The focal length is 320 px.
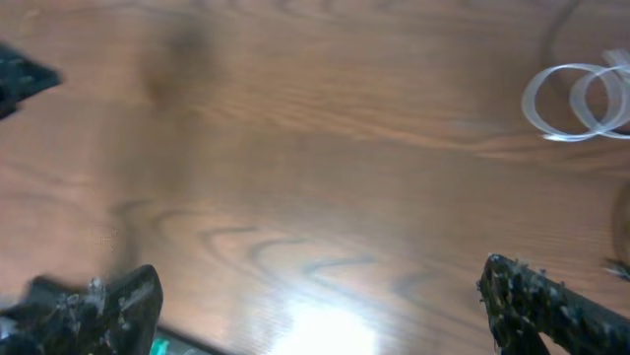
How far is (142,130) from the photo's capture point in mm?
653

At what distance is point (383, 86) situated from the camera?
53.1cm

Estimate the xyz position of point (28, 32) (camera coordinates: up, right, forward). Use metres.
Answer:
(0.376, -0.744, 0.831)

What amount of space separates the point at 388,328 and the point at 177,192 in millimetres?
431

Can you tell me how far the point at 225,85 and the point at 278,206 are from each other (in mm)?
265

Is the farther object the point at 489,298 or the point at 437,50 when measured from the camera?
the point at 437,50

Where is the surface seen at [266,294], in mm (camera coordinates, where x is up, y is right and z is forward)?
(-190, -73, 512)

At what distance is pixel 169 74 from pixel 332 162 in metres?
0.41

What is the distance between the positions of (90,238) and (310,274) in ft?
1.52

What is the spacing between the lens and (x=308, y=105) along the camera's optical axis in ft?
1.84

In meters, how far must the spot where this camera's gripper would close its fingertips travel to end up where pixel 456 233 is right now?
0.42

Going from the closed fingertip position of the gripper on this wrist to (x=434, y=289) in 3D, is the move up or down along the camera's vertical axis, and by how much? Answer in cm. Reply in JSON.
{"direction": "down", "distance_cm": 12.4}

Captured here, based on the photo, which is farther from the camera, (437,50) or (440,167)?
(437,50)

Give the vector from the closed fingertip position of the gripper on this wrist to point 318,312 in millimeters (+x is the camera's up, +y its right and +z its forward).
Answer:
(-171, 10, 389)

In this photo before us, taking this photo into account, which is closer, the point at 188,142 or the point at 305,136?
the point at 305,136

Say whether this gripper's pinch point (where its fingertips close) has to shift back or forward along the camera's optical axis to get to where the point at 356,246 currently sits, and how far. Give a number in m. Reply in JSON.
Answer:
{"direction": "forward", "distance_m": 0.393}

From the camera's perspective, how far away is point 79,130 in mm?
703

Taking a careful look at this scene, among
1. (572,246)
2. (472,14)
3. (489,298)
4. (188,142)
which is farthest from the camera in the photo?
(188,142)

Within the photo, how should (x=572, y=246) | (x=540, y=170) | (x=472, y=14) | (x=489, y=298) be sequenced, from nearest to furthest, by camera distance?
(x=489, y=298), (x=572, y=246), (x=540, y=170), (x=472, y=14)

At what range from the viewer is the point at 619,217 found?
40.6 centimetres

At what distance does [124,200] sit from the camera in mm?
629

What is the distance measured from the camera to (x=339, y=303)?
478 mm

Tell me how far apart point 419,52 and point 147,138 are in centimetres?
54.1

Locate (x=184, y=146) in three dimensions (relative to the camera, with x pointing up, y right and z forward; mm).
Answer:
(57, -246, 615)

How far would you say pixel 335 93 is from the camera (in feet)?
1.81

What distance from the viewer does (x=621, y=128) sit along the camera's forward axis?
0.42 meters

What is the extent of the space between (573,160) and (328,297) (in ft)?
1.30
